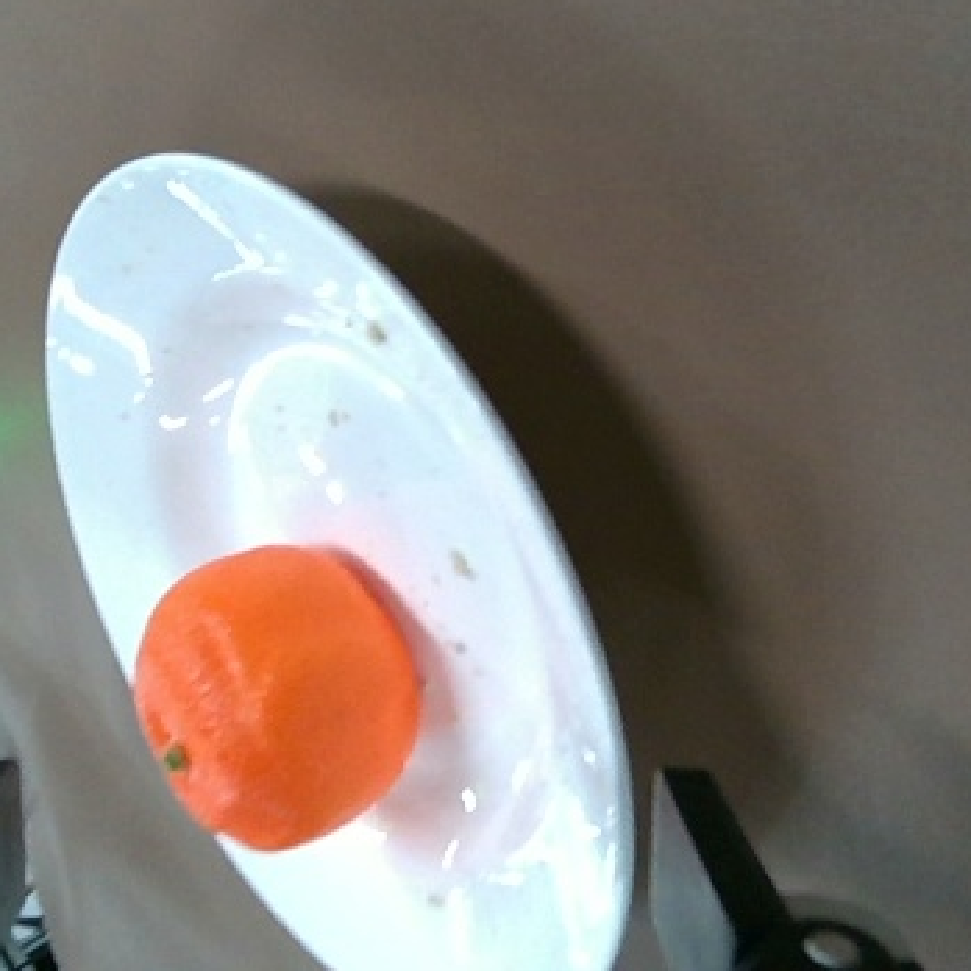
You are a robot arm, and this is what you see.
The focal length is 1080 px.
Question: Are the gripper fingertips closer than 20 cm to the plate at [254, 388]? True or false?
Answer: True.

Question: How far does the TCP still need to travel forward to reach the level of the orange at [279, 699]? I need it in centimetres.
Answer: ~7.6 cm.

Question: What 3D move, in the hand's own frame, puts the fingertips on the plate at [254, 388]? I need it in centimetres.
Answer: Left: 3.1 cm, up: 4.8 cm and forward: 12.7 cm.

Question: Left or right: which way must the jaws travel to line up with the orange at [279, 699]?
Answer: Left.

